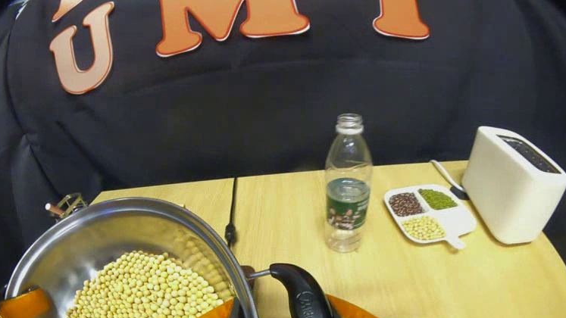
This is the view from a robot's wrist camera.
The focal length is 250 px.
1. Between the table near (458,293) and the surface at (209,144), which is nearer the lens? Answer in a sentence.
The table near (458,293) is nearer the lens.
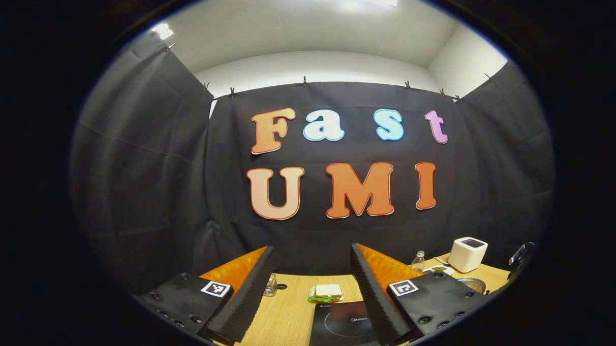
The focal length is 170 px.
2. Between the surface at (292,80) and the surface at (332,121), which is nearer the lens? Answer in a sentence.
The surface at (332,121) is nearer the lens.
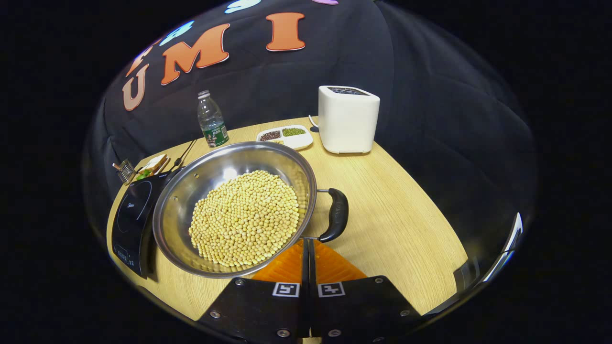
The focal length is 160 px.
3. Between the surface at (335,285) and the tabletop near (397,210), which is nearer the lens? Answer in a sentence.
The surface at (335,285) is nearer the lens.
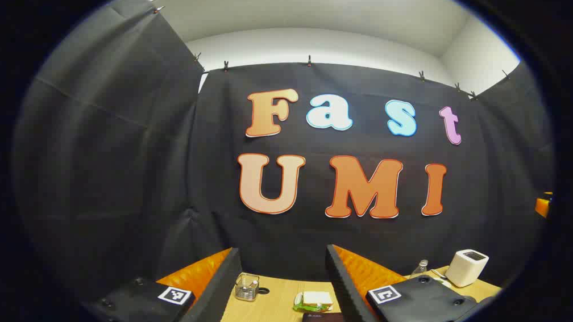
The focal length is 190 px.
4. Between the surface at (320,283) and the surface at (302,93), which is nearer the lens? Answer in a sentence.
The surface at (320,283) is nearer the lens.
